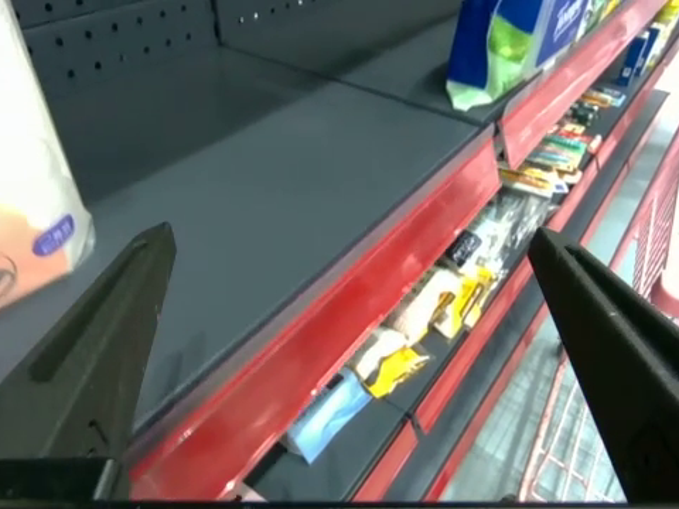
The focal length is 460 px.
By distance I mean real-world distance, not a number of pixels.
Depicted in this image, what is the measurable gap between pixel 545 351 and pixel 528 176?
0.565 metres

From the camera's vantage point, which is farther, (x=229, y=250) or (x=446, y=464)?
(x=446, y=464)

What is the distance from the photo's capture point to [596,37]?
51.1cm

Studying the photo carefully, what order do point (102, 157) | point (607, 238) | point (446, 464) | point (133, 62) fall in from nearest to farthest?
point (102, 157), point (133, 62), point (446, 464), point (607, 238)

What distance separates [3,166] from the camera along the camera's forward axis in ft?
0.610

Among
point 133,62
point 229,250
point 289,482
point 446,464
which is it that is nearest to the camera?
point 229,250

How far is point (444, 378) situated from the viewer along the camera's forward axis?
2.277 ft

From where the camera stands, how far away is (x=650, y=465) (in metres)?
0.085

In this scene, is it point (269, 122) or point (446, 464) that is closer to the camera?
point (269, 122)

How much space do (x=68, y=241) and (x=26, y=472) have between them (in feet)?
0.643

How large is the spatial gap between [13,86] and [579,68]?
486mm

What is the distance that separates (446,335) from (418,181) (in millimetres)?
478

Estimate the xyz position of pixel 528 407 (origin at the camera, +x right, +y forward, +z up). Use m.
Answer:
(0.473, 1.185, -0.387)

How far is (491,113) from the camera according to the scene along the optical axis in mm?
361

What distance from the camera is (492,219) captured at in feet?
2.739

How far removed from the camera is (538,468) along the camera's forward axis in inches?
41.43

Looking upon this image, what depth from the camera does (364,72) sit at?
0.429m

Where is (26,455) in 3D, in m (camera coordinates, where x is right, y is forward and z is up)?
(-0.045, 0.064, -0.029)

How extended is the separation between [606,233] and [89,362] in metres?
1.882

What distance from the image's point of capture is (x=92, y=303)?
96 mm

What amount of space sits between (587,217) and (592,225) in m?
0.040

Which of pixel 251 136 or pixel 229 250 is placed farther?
pixel 251 136

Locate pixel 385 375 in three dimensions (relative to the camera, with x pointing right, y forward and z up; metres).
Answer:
(0.064, 0.660, -0.171)
